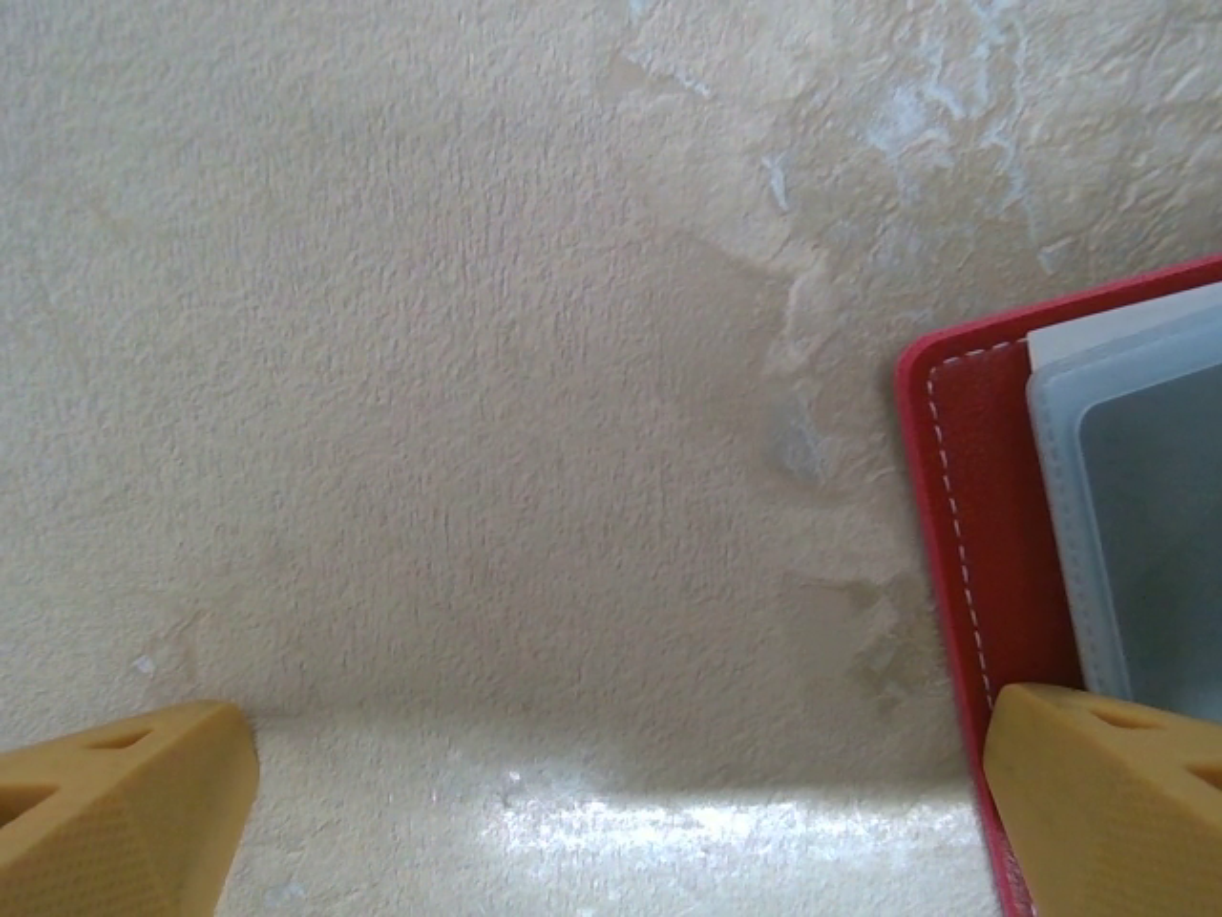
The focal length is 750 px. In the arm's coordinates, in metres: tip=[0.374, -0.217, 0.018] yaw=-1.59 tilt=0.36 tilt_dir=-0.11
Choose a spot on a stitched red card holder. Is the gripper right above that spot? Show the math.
Stitched red card holder: at (965, 516)
Where the gripper would land: (609, 719)
Offset right in the picture ≈ 0.042 m
Offset up in the picture ≈ 0.027 m
Picture right, in the arm's axes = (cos(yaw), sin(yaw)) = (cos(-1.59), sin(-1.59)) = (-0.019, -1.000)
Picture up, in the arm's axes = (-sin(yaw), cos(yaw)) = (1.000, -0.019)
Move = offset right × picture right + offset up × picture up = 0.042 × (-0.019, -1.000) + 0.027 × (1.000, -0.019) = (0.026, -0.043) m
Goal = tip + move = (0.374, -0.217) + (0.026, -0.043) = (0.400, -0.260) m
Length of the move = √(0.026² + (-0.043)²) = 0.050 m
Lined up (within 0.02 m)? 0.050 ≥ 0.02, so no
